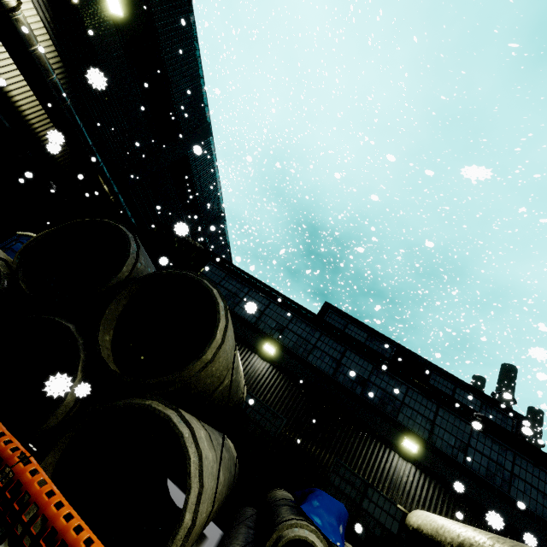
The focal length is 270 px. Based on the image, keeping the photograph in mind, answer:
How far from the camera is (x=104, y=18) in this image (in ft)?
35.9

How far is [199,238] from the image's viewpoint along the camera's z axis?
2336 centimetres

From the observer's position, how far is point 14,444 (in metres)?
1.89

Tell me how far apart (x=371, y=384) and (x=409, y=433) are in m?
1.98

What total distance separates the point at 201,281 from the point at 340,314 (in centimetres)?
1235

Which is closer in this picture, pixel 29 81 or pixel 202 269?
pixel 29 81

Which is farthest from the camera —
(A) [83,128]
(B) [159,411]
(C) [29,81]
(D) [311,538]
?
(A) [83,128]

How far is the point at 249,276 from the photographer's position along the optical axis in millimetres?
13156

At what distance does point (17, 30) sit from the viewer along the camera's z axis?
8.19 meters

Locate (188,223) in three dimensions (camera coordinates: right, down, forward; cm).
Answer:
(-675, -397, 2172)

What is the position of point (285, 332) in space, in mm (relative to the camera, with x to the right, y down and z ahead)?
(540, 2589, 11922)

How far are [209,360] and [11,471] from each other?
7.80 ft

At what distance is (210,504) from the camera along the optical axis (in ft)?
12.5

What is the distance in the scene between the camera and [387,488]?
29.2 ft

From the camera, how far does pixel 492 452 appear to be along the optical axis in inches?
381

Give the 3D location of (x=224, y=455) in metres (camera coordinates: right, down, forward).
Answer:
(-0.95, 3.50, 5.27)

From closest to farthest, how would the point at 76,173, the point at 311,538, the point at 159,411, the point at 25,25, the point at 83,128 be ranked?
the point at 159,411, the point at 311,538, the point at 25,25, the point at 83,128, the point at 76,173

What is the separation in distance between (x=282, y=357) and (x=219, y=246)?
59.4 feet

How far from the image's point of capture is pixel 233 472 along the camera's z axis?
254 inches

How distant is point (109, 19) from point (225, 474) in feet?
53.6

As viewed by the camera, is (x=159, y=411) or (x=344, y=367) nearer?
(x=159, y=411)

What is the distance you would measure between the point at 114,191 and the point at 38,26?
602cm

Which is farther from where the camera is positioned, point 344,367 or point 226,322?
point 344,367
